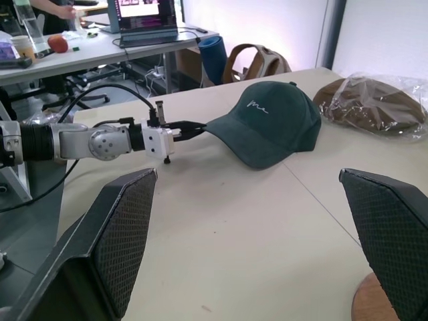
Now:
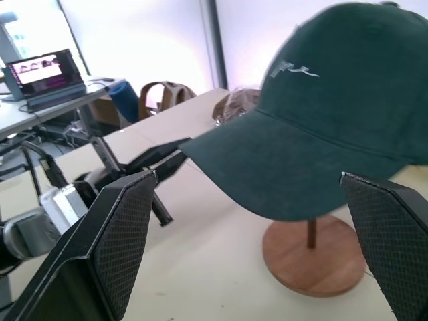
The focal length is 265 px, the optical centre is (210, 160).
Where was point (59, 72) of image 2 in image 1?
[157, 12]
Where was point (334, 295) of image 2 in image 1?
out of view
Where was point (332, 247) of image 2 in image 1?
out of view
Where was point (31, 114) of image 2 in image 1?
[121, 49]
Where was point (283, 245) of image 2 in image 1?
[382, 310]
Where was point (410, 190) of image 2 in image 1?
on the gripper
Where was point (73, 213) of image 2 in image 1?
hidden
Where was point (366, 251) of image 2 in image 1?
on the gripper
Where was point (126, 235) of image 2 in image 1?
on the gripper
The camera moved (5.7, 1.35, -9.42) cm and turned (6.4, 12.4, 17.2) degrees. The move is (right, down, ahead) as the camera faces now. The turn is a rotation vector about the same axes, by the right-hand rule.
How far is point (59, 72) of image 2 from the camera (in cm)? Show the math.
Same point in image 1: (157, 12)
Lens distortion: small
Without the rotation = (157, 12) rotated by (-6.4, -12.4, -17.2) degrees = (59, 69)
Parallax in y = 69 - 72 = -3 px, too small to triangulate
Estimated depth: about 158.7 cm
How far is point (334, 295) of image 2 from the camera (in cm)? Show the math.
Same point in image 1: out of view, so can't triangulate
Estimated depth: about 33.3 cm
